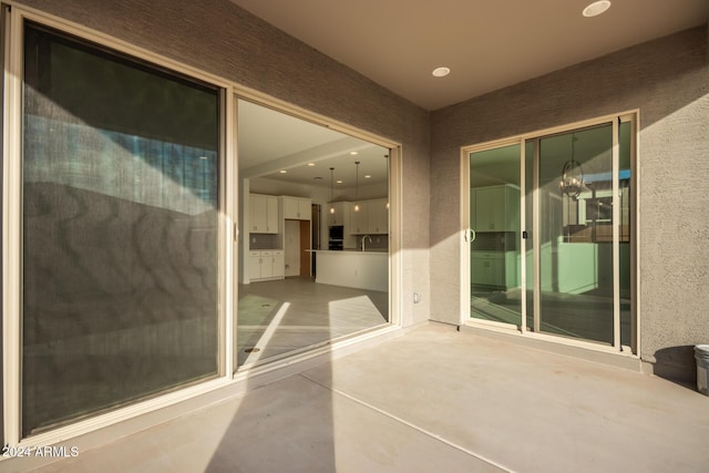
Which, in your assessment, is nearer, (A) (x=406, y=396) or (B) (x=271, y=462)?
(B) (x=271, y=462)

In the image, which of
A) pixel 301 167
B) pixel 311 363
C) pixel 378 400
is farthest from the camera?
pixel 301 167

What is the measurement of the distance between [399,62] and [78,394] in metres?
3.43

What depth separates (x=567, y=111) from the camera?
3.13 m

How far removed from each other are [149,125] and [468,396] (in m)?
2.74

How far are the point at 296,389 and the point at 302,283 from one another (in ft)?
19.7

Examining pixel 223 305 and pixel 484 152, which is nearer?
pixel 223 305

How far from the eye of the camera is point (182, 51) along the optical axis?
6.71 ft

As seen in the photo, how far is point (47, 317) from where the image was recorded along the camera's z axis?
1.62 meters

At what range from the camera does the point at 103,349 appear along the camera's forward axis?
5.80 ft

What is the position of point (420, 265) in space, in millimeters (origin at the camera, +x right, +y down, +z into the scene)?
(833, 364, 4070)

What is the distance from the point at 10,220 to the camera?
1.51 meters

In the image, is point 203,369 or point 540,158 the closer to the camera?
point 203,369

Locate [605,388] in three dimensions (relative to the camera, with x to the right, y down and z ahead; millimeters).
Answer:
(1876, 1135, 2408)

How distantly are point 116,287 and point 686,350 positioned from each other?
404 cm

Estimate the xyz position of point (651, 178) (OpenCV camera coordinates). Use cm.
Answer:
(248, -48, 269)

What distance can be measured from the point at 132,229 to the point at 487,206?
3.76 meters

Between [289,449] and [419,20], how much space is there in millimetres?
3024

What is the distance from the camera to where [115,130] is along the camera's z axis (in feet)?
5.97

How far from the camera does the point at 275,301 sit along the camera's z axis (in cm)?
567

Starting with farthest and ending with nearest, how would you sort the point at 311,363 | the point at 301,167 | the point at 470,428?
the point at 301,167, the point at 311,363, the point at 470,428

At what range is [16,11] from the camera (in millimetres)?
1535

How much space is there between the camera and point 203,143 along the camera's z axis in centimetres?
220
